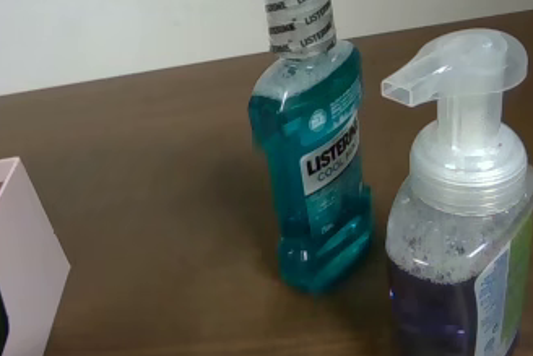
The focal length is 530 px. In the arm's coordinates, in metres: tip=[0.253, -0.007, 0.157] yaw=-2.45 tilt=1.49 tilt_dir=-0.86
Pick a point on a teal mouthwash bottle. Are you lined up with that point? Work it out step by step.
Teal mouthwash bottle: pixel (309, 158)
Where the gripper would land if lowered vertically: below the picture
Offset right in the picture ≈ 0.014 m
Offset up in the picture ≈ 0.153 m
Picture right, in the arm's axes = (cos(yaw), sin(yaw)) = (cos(-2.45), sin(-2.45)) = (-0.770, -0.638)
Picture up, in the arm's axes = (-sin(yaw), cos(yaw)) = (0.638, -0.770)
Move = offset right * picture right + offset up * picture up = 0.014 * (-0.770, -0.638) + 0.153 * (0.638, -0.770) = (0.087, -0.127) m
Target = tip + move = (0.253, -0.007) + (0.087, -0.127) = (0.340, -0.134) m
Length of the move = sqrt(0.087^2 + (-0.127)^2) = 0.154 m
Lined up (within 0.02 m)? 0.154 >= 0.02, so no
